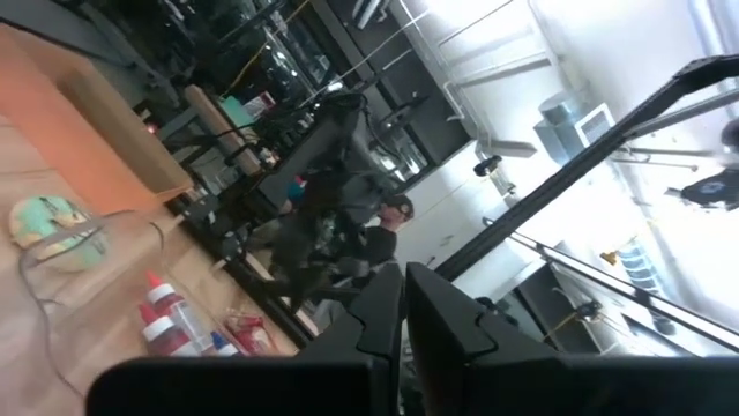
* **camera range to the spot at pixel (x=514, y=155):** 317 centimetres
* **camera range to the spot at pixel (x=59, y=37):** 330 centimetres
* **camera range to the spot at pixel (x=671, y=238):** 234 centimetres
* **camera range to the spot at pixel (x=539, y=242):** 334 centimetres
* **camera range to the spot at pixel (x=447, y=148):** 366 centimetres
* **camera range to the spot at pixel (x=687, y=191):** 193 centimetres
